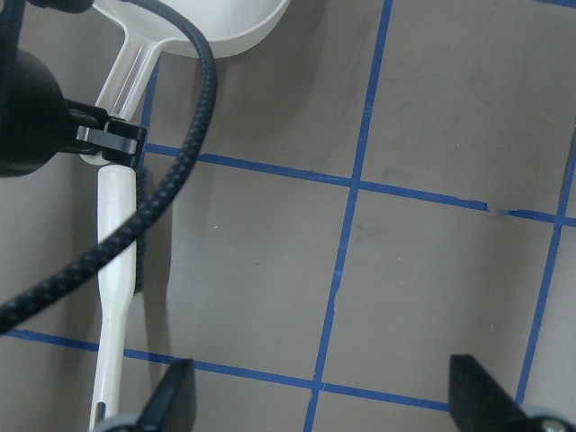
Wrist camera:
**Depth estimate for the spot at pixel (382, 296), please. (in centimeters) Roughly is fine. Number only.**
48

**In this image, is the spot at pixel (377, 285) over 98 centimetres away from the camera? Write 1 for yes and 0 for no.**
0

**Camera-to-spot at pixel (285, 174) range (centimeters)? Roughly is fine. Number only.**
47

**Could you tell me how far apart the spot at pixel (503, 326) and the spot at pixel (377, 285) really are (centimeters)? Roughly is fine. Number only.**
15

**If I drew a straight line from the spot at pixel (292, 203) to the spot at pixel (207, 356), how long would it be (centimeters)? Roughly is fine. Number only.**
20

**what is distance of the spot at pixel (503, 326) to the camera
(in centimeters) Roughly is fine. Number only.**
48

